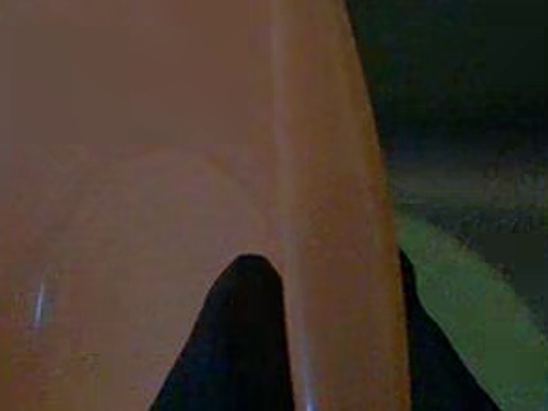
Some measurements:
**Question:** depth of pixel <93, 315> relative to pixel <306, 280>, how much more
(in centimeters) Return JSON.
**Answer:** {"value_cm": 10.2}

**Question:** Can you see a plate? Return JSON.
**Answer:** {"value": true}

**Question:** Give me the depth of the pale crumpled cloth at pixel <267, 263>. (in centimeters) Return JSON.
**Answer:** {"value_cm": null}

